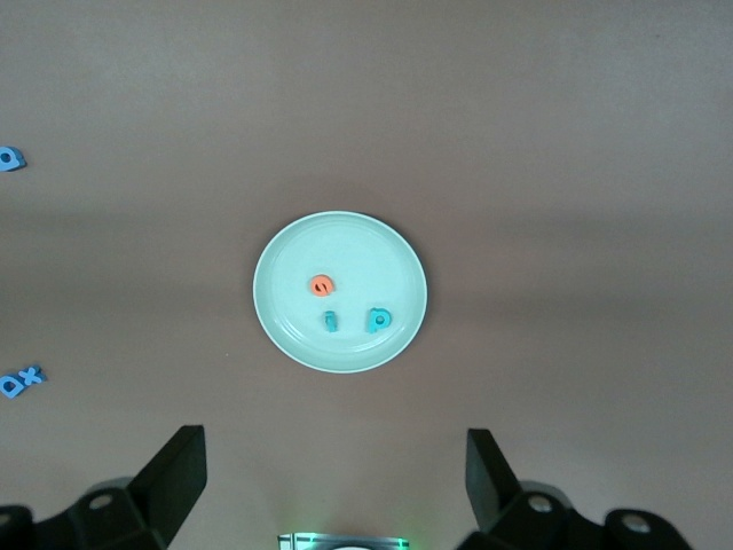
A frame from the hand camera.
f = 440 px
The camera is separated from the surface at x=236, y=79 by 45.6 cm.
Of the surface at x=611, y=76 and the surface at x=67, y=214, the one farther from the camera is the surface at x=67, y=214.
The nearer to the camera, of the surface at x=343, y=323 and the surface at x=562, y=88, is the surface at x=562, y=88.
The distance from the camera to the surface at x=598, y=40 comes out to 43.3 cm.
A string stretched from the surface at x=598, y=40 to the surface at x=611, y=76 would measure 3.7 cm.
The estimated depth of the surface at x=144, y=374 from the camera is 57.8 cm.
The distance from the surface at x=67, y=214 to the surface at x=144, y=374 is 21.9 cm.
